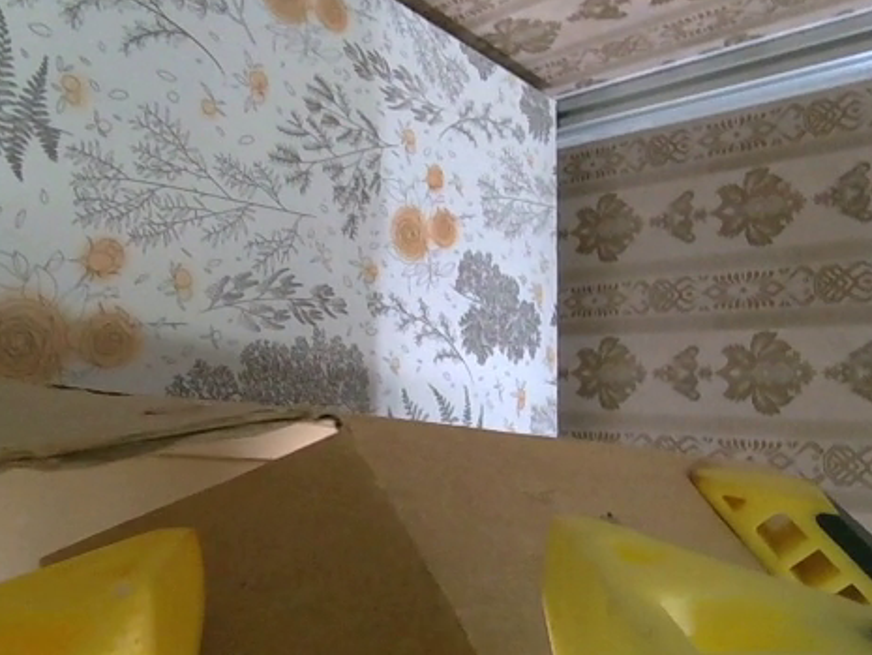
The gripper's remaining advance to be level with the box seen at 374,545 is 0.010 m.
